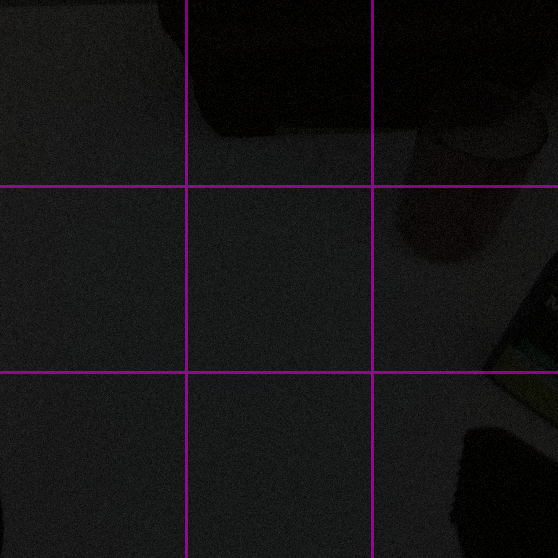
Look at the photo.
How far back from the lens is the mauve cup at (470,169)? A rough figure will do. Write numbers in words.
forty-one centimetres
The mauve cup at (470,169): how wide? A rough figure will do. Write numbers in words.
seven centimetres
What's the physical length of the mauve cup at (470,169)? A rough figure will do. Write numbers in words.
twelve centimetres
